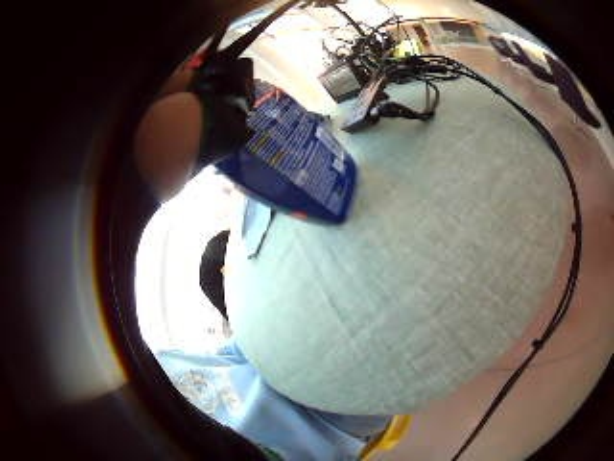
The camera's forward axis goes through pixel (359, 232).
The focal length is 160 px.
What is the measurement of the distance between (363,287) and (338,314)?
0.035 meters

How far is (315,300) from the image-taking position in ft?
0.466

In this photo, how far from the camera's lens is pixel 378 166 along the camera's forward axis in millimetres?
157

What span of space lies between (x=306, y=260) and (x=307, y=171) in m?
0.098

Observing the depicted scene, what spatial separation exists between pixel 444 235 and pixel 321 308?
0.124 metres

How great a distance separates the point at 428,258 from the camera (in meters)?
0.104

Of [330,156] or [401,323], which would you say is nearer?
[401,323]

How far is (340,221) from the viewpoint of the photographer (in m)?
0.149

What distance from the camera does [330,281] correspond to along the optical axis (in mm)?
141

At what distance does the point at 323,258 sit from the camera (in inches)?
6.15

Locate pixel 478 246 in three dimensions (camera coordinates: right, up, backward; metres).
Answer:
(0.081, -0.010, -0.087)

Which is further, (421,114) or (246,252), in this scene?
(246,252)

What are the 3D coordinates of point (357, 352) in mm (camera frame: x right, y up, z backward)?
(-2, -94, -100)

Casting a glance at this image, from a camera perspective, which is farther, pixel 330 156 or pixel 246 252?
pixel 246 252

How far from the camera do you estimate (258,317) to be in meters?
0.187

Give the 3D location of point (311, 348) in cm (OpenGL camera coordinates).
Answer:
(-4.7, -11.4, -12.2)

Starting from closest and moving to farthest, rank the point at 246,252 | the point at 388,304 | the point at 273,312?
the point at 388,304 → the point at 273,312 → the point at 246,252

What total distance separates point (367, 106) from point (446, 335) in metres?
0.256

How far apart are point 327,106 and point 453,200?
19.15 inches

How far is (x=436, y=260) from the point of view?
0.329 feet

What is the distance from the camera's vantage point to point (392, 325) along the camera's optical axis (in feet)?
0.322

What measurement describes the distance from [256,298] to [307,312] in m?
0.137

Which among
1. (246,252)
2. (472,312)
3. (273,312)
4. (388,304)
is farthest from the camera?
(246,252)
